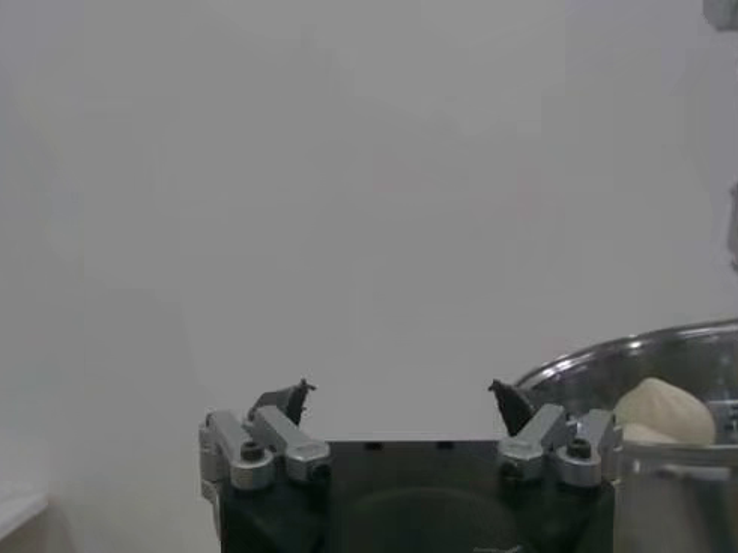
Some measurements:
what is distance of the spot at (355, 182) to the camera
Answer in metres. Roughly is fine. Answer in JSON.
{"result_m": 0.68}
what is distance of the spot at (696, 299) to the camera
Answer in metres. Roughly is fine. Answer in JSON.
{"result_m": 0.69}
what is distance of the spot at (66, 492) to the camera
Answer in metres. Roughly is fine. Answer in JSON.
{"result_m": 0.69}
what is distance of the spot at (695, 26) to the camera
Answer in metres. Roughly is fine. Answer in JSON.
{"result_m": 0.68}
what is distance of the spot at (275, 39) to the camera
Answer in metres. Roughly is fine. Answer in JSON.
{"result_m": 0.67}
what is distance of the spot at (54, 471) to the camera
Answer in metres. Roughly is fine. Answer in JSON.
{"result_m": 0.69}
